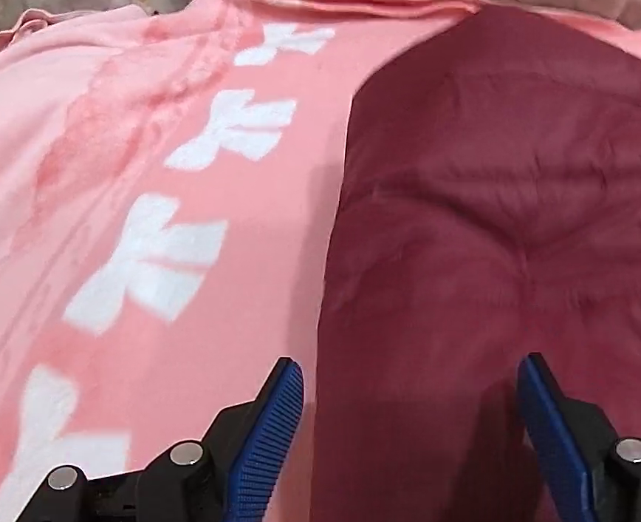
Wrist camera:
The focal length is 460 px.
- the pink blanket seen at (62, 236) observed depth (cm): 31.8
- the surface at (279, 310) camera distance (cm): 24.4
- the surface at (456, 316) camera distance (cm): 13.1
